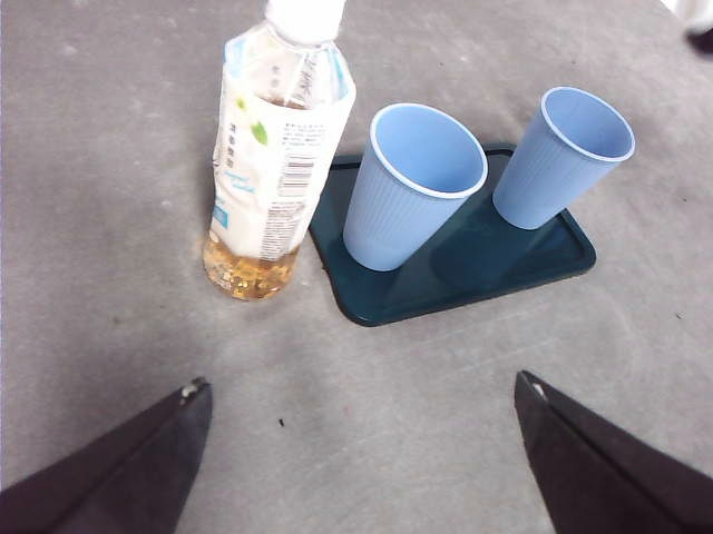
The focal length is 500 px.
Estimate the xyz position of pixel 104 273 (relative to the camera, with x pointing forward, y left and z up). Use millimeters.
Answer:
(334, 171, -4)

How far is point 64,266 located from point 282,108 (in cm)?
20.3

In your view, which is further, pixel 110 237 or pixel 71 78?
pixel 71 78

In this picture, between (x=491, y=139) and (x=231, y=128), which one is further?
(x=491, y=139)

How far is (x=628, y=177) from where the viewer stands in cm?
58.3

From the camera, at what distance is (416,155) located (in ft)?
1.229

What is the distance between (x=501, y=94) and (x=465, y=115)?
0.078 metres

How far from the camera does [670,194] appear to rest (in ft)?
1.934

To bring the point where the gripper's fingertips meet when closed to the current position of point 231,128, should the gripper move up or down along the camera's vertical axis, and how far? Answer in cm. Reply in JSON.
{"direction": "up", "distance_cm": 9.6}

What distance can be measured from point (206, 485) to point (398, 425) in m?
0.124

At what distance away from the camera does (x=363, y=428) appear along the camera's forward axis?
33.0cm

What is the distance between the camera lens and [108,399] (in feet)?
0.965

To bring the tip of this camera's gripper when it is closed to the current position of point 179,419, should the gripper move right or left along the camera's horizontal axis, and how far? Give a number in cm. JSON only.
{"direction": "left", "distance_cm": 3.9}

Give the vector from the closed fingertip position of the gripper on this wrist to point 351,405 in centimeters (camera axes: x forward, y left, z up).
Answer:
(21.3, 1.0, -6.2)

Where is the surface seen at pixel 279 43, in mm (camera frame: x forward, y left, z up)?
(216, 36, 95)

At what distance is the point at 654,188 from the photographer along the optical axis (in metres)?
0.585

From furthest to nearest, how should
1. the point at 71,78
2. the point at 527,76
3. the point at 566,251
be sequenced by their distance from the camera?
1. the point at 527,76
2. the point at 566,251
3. the point at 71,78

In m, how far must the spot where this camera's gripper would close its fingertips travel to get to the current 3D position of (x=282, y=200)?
0.164

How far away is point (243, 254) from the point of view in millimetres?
309

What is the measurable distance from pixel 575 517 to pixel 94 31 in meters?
0.516

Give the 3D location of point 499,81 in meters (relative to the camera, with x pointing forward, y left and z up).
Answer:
(0.609, -0.161, 0.223)

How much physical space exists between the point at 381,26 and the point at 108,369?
482mm

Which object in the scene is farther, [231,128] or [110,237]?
[110,237]

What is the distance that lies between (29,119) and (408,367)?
0.336m

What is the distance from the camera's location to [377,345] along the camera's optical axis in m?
0.366

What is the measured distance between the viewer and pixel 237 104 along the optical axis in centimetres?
22.6

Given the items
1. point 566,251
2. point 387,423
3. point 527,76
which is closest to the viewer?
point 387,423
